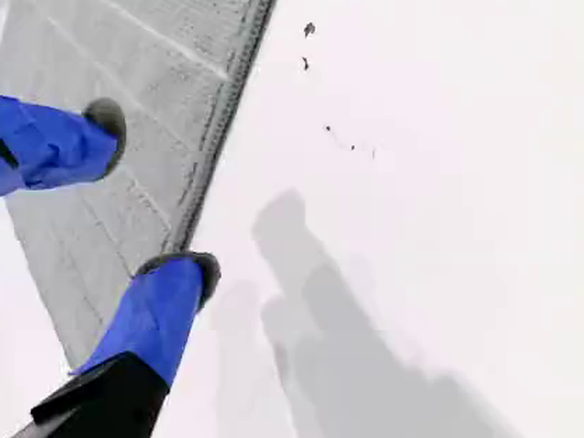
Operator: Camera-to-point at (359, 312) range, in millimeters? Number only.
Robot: 132
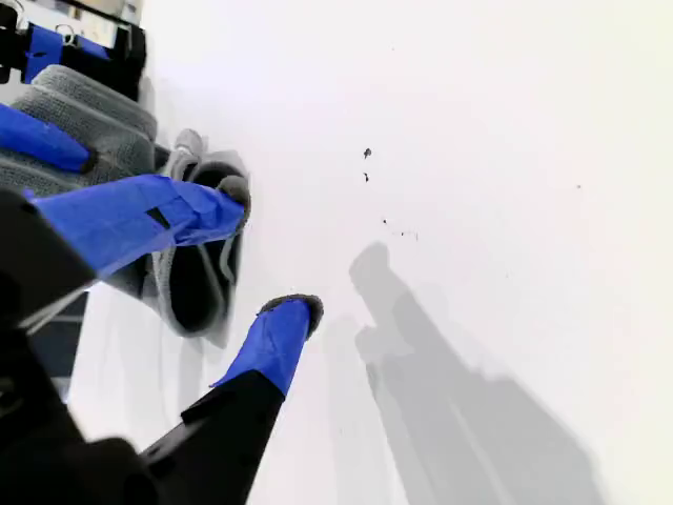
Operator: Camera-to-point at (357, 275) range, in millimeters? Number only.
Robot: 156
